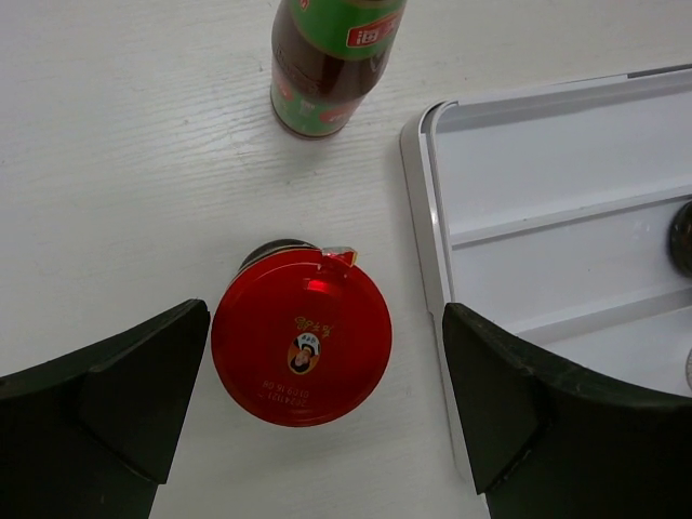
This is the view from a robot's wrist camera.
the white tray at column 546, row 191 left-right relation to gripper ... right
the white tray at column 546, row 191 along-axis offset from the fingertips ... 5.9 inches
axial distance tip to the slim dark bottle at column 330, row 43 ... 2.8 inches
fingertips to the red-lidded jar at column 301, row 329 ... 0.4 inches
